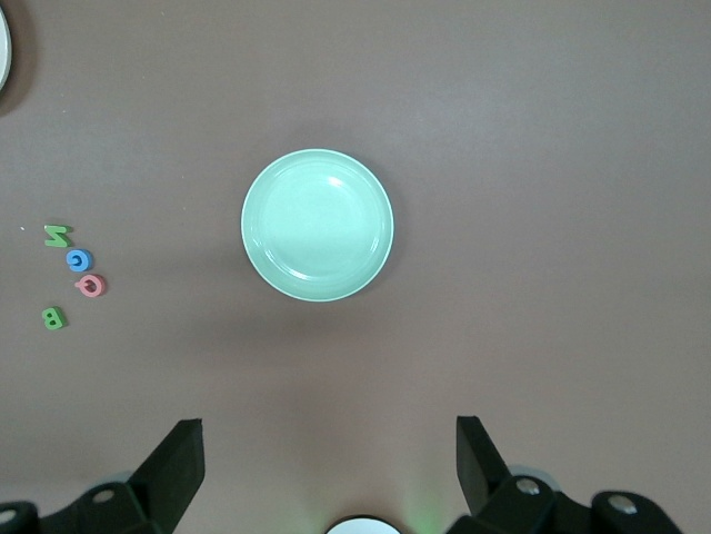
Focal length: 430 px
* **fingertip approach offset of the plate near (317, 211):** 42.4 cm.
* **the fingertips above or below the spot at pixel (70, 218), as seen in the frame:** Below.
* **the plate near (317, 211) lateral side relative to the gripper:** Left.
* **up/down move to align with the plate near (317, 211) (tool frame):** Up 8.7 cm.
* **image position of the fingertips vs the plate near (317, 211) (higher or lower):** Lower.
